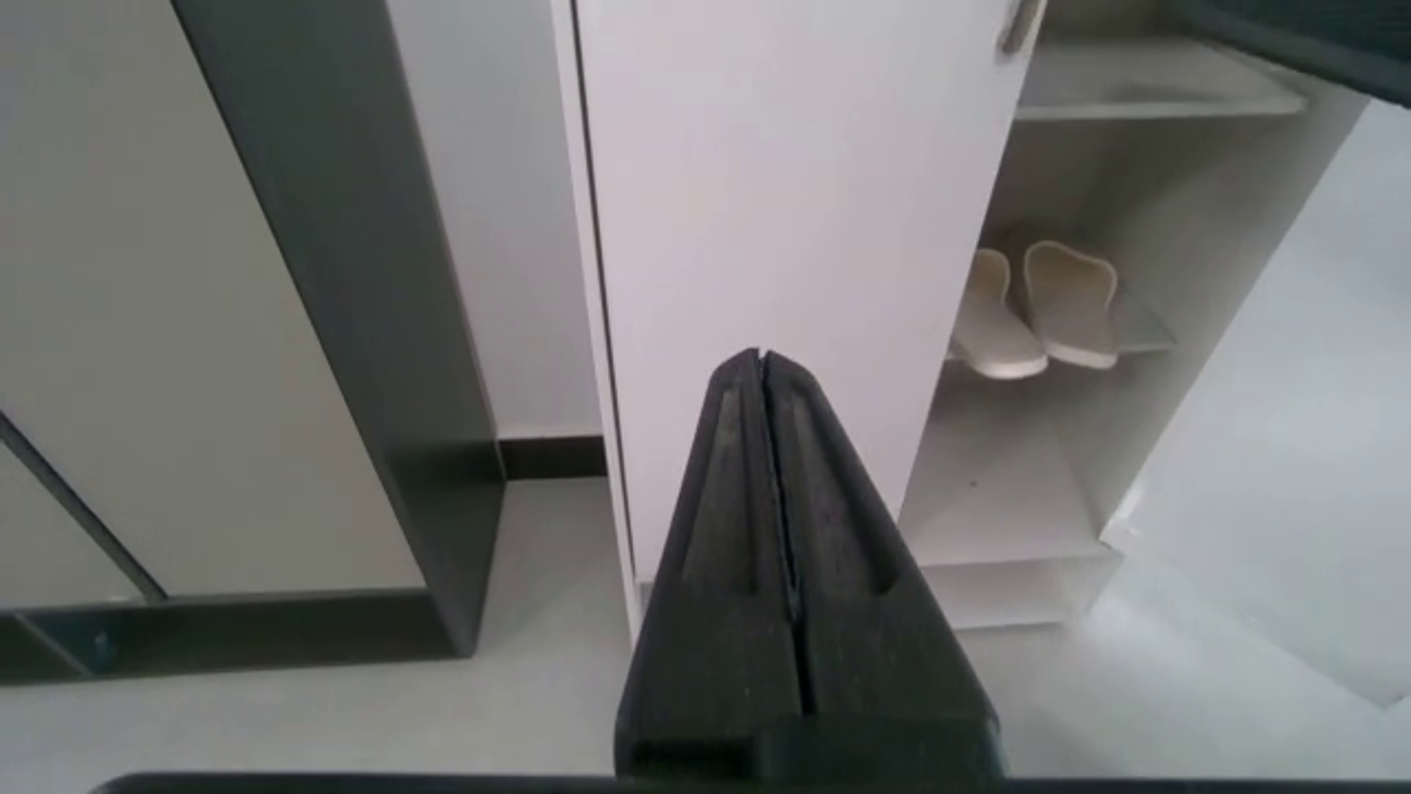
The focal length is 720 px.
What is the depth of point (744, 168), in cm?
41.6
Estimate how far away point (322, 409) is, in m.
0.52
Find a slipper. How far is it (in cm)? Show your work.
Location: (1070, 279)
Edge pixels: (1026, 304), (1110, 304)
Size in the image = 1110 - 1026 = 84 px
Physical size ~ 7.7 cm
Distance from the camera = focal length * physical size / size in the image = 720 * 7.7 / 84 = 66.0 cm
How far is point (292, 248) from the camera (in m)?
0.43
